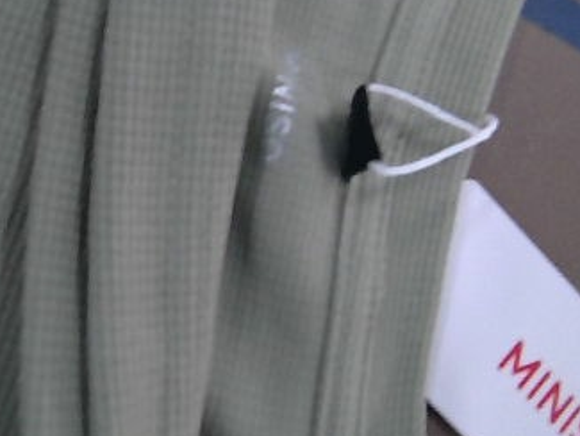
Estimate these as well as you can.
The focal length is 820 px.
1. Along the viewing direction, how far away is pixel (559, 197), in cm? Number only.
19.9
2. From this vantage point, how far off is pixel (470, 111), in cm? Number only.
18.2
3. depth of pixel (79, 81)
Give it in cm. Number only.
15.1
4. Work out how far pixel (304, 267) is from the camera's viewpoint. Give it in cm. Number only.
16.4
